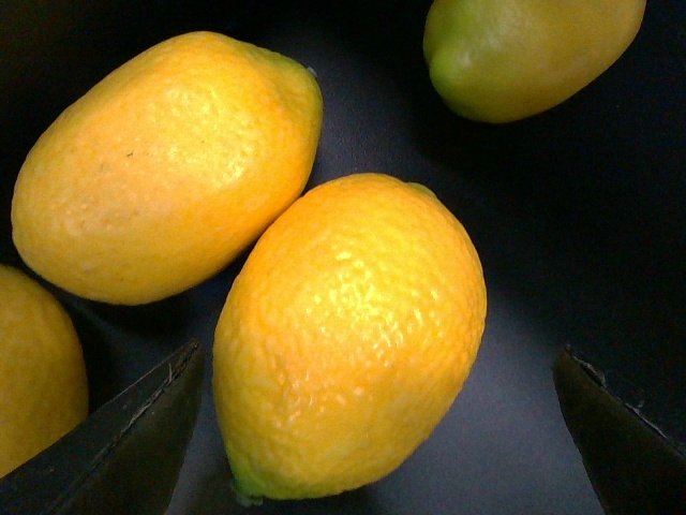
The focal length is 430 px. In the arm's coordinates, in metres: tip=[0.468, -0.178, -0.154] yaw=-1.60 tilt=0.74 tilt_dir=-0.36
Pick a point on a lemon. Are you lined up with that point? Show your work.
Lemon: pixel (349, 344)
Where the gripper would land, going straight down: (376, 358)
Gap right in the picture ≈ -0.011 m
Gap up in the picture ≈ 0.003 m
Picture right, in the arm's axes = (cos(yaw), sin(yaw)) = (cos(-1.60), sin(-1.60)) = (-0.029, -1.000)
Picture up, in the arm's axes = (-sin(yaw), cos(yaw)) = (1.000, -0.029)
Move = gap right × picture right + gap up × picture up = -0.011 × (-0.029, -1.000) + 0.003 × (1.000, -0.029) = (0.003, 0.011) m
Target = tip + move = (0.468, -0.178) + (0.003, 0.011) = (0.471, -0.167) m
Length of the move = √(0.003² + 0.011²) = 0.011 m
Lined up (within 0.02 m)? 0.011 < 0.02, so yes
